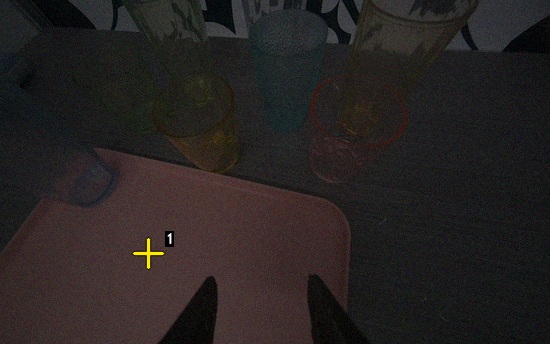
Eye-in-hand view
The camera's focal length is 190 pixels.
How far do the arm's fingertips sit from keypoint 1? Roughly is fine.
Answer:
18 cm
